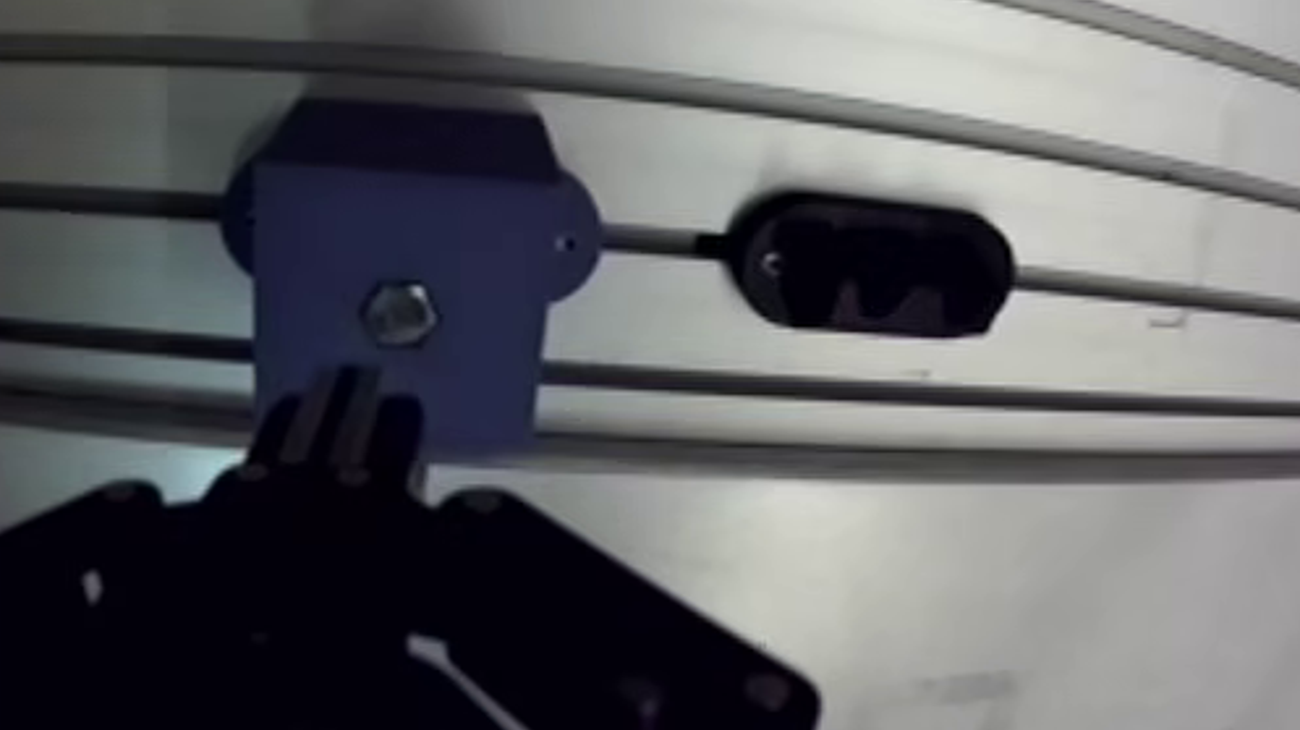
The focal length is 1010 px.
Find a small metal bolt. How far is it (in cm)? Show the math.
Position in the image: (401, 315)
Edges: (362, 315), (438, 315)
Apparent size = 438 - 362 = 76 px
Physical size ≈ 1.9 cm
Depth = focal length · physical size / apparent size = 1010 · 1.9 / 76 = 25.2 cm
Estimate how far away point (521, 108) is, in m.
0.302
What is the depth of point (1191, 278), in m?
0.342
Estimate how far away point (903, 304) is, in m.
0.304
